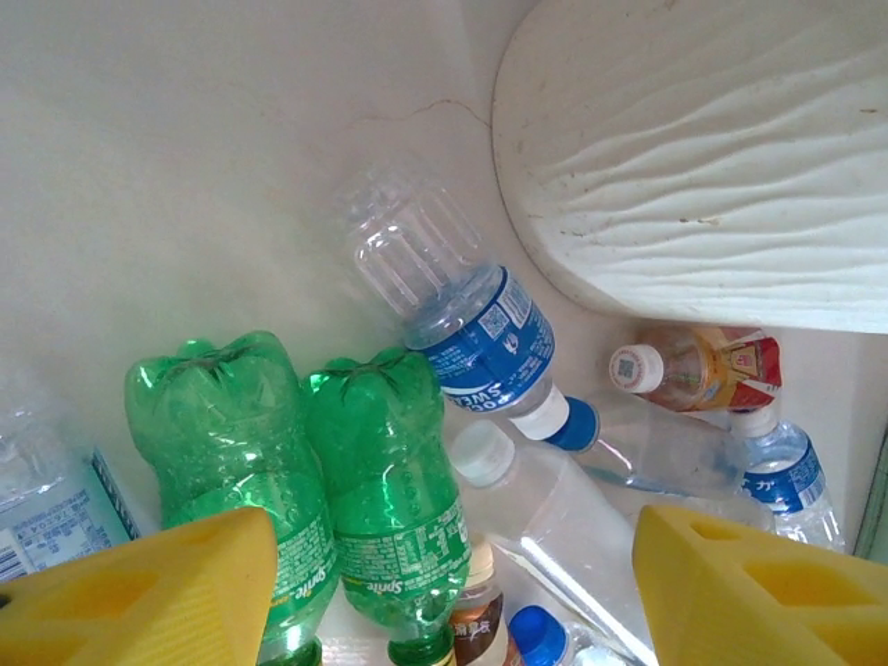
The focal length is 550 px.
### Pushing the green Sprite bottle seen at x=214, y=415 leftward: does that bring it nearer the image centre?
(A) yes (B) no
(B) no

### Suppose a detector swapped the horizontal pixel positions of the blue-labelled bottle seen at x=464, y=308 and the white cap seen at x=636, y=364, with x growing rightward. Would the x-value it gives the white cap seen at x=636, y=364 be too small or too large?
(A) too large (B) too small
(B) too small

### A list of the two items meant to run from right to left was accidentally written left to right. Which item heads that mistaken list, the green Sprite bottle seen at x=214, y=415 or the blue-labelled bottle seen at x=464, y=308?
(A) the green Sprite bottle (B) the blue-labelled bottle
(A) the green Sprite bottle

### Which direction in the camera image, right or left, would you advise sending the gripper so it ends up farther from the white cap seen at x=636, y=364?
(A) left (B) right
(A) left

